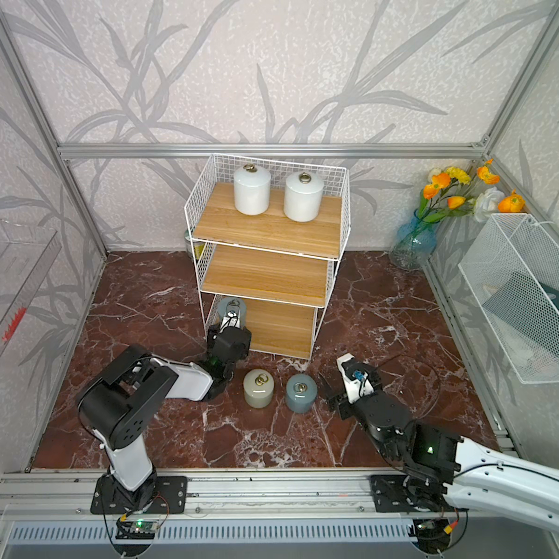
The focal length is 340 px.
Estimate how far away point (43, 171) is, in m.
0.933
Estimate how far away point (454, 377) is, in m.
0.933
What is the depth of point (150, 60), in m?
0.810
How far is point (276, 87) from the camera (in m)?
0.861
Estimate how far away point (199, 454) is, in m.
0.809
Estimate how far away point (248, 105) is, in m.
0.891
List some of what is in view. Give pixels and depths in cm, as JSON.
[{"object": "orange and white flowers", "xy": [450, 191], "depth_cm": 103.8}, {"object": "blue glass vase", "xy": [415, 244], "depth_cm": 111.0}, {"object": "green book in basket", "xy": [546, 308], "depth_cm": 64.3}]
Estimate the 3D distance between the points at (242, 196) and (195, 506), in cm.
66.8
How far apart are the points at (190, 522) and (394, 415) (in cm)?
49.6
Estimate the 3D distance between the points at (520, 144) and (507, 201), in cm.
16.7
